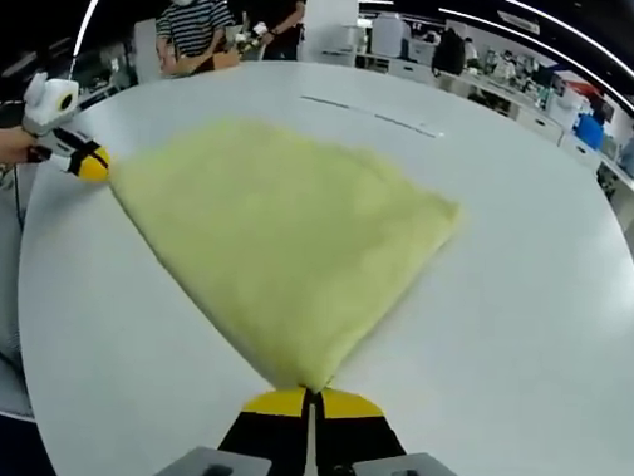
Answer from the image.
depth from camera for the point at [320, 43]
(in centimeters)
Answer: 225.0
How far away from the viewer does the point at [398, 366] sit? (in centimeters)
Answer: 11.7
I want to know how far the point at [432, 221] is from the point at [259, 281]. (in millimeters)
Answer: 135
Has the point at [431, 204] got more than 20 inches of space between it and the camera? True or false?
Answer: False.
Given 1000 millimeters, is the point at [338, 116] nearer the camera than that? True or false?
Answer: True.
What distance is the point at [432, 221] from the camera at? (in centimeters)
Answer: 19.3
